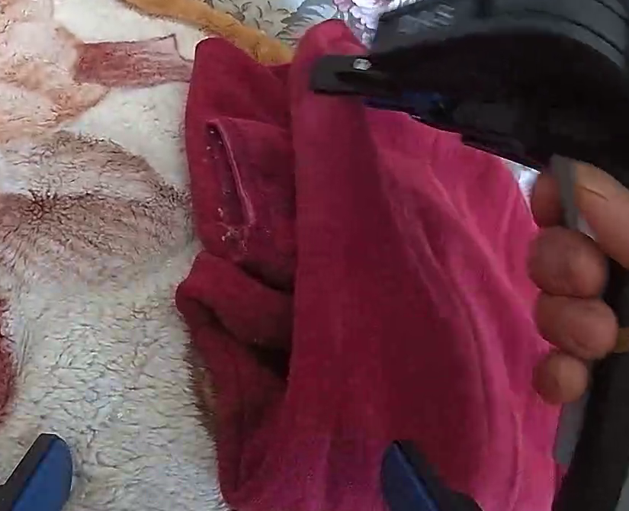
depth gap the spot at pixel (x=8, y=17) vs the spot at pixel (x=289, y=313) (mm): 25
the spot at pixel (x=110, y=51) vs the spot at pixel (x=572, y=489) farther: spot at pixel (x=110, y=51)
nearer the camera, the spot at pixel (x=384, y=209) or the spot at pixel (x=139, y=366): spot at pixel (x=139, y=366)
